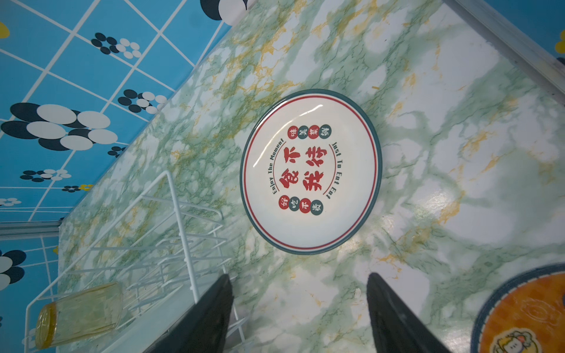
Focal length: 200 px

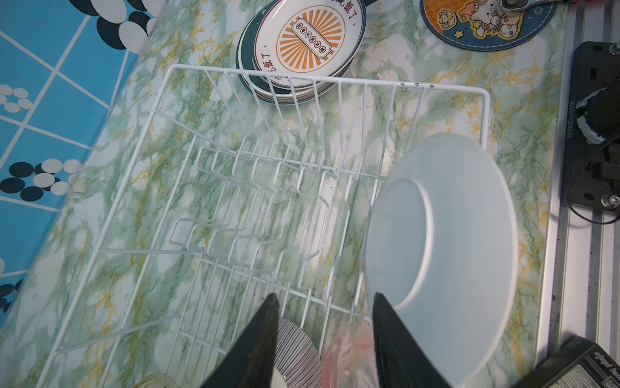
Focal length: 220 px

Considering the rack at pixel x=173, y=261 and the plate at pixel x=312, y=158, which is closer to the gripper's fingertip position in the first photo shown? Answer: The plate
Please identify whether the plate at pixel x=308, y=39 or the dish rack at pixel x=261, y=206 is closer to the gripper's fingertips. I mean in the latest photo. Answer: The dish rack
